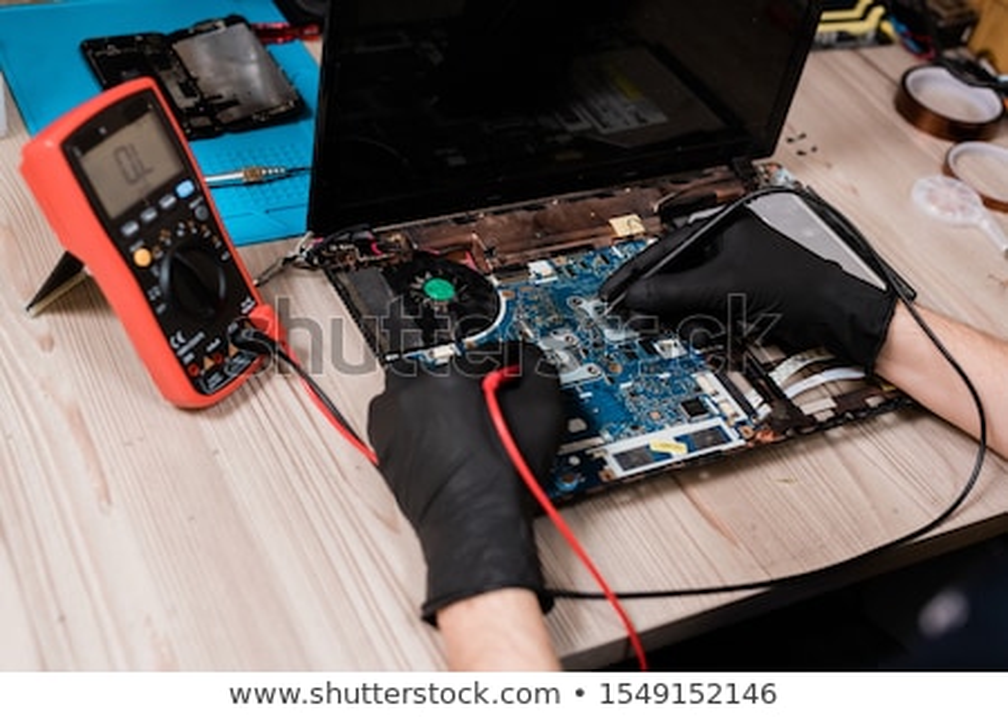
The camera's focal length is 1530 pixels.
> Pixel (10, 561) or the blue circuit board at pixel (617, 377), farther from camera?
The blue circuit board at pixel (617, 377).
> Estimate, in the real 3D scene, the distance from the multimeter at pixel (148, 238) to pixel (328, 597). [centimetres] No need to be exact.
22 cm.
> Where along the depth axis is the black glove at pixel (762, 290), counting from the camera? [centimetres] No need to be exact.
94 cm.
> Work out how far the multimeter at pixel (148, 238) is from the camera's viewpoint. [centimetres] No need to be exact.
83 cm.
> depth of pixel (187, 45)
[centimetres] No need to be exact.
107 cm.
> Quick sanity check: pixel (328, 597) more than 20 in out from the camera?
Yes.
